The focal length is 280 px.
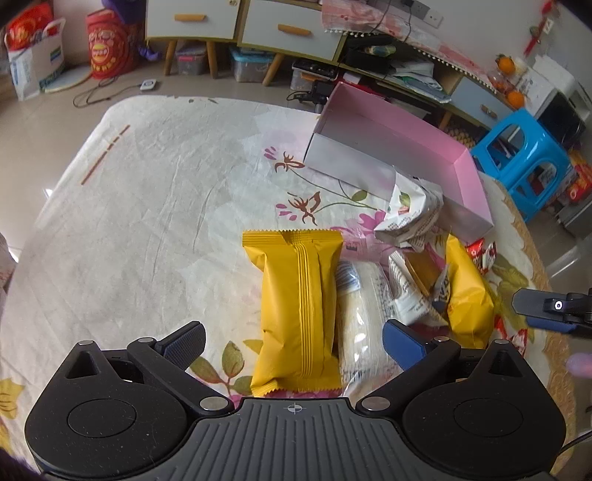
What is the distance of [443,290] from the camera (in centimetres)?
20.3

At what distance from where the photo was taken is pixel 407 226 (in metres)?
0.25

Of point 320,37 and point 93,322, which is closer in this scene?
point 93,322

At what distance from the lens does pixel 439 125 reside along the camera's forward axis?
44.39 inches

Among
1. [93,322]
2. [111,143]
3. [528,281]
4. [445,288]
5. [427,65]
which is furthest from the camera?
[427,65]

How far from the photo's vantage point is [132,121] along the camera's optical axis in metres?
0.28

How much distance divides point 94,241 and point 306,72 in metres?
1.04

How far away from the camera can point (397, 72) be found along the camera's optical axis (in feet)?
2.91

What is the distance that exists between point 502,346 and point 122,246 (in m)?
0.26

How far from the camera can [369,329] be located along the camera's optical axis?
176 mm

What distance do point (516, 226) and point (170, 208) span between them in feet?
1.81

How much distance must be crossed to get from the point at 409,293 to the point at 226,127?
0.28 m

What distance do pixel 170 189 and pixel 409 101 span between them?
115.9 centimetres

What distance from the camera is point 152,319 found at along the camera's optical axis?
0.606 ft

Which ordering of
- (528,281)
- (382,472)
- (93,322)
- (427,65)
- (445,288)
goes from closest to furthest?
(382,472) → (93,322) → (445,288) → (528,281) → (427,65)

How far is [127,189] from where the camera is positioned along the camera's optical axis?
9.18 inches

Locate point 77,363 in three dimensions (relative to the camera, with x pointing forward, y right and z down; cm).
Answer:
(6.7, -7.5, 3.7)

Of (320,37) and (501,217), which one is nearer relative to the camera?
(501,217)

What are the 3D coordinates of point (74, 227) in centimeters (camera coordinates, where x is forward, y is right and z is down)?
(19.9, -21.1, -2.7)

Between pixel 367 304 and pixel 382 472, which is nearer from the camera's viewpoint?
pixel 382 472

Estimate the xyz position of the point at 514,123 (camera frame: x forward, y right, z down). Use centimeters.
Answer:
(81.0, 95.0, -57.8)

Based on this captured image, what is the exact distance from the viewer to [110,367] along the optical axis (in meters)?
0.07

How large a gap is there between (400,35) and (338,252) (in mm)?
1057
